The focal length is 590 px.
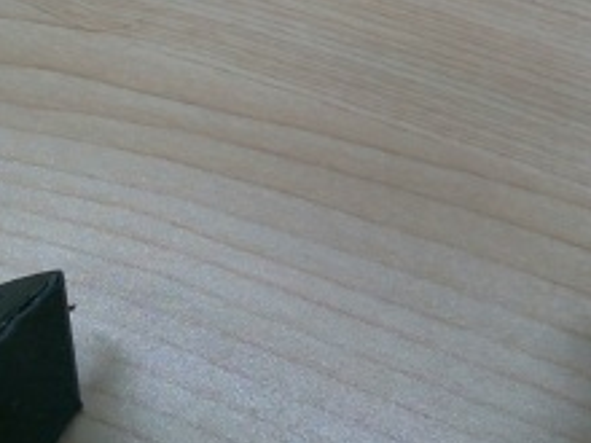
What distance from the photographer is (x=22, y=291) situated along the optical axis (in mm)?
75

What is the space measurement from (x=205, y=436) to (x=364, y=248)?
0.141ft

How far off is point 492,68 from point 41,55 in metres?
0.100

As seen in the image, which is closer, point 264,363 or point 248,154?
point 264,363

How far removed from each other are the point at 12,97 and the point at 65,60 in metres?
0.014

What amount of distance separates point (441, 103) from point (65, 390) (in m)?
0.091

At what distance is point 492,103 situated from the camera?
0.124 metres

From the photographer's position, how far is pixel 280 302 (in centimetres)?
10.2

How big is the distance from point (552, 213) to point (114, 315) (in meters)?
0.083

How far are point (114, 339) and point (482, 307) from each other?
0.064m

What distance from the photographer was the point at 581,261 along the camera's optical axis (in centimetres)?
10.5

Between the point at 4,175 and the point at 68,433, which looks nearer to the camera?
the point at 68,433

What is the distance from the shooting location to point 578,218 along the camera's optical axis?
0.110 meters

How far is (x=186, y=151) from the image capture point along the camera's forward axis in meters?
0.119

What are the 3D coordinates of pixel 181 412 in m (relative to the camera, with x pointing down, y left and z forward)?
(0.031, 0.018, 0.093)

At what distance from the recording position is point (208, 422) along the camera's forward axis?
9.2 cm

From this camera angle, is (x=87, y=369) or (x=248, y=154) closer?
(x=87, y=369)

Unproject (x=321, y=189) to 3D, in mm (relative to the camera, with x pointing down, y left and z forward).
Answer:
(-6, -5, 114)

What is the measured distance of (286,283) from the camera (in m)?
0.104

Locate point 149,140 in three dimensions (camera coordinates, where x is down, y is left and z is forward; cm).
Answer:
(-1.6, 3.0, 12.0)

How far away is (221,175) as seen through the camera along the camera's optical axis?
116mm
